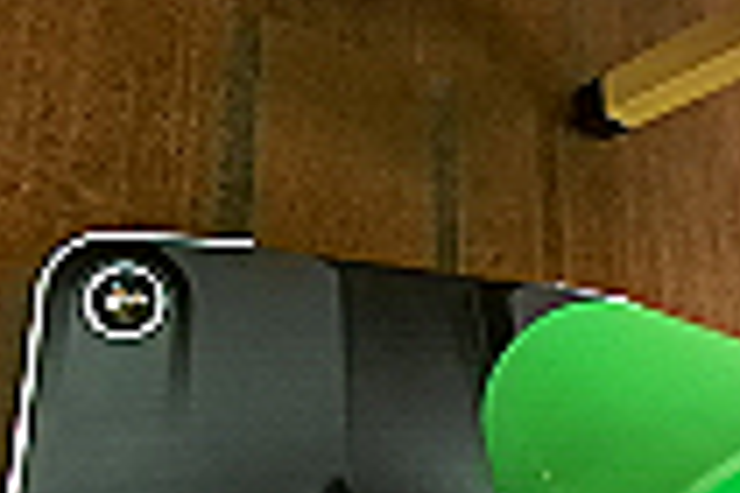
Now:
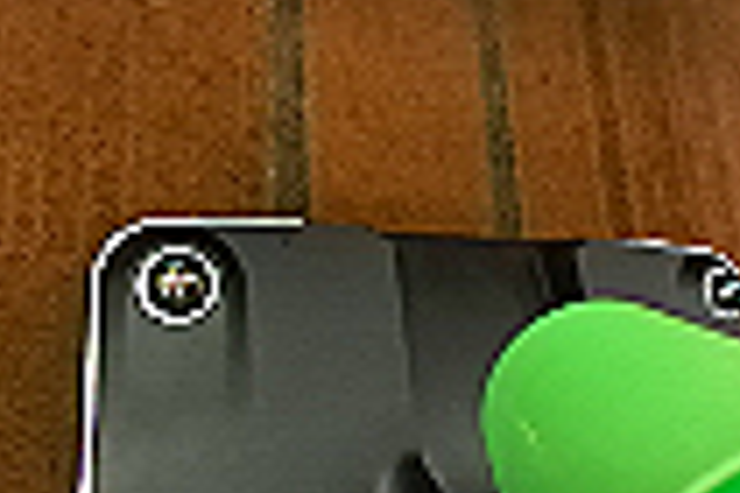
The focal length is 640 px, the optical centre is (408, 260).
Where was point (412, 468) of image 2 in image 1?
[339, 492]
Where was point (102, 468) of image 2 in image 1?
[31, 481]
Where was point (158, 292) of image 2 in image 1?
[102, 309]
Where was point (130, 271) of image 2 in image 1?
[77, 281]
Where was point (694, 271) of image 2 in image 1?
hidden
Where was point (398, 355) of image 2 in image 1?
[335, 380]
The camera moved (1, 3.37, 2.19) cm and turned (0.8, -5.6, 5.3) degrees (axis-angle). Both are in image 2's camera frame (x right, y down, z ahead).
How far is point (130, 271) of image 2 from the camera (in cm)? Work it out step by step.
Same point in image 1: (77, 281)
Lens distortion: small
Without the rotation = (77, 281) rotated by (-0.8, 5.6, -5.3) degrees = (156, 315)
Shift in y = 315 - 271 = 44 px
Pixels from centre = 315 - 260 = 55 px
Depth = (focal length × move down - pixels from centre × move ahead) / shift = (640 × 3.37 - 55 × 2.19) / 44 = (2156.8 - 120.45) / 44 = 2036.35 / 44 = 46.3 cm
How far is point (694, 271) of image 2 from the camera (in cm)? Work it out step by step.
Same point in image 1: hidden, so can't triangulate
Estimated depth ≈ 70.2 cm
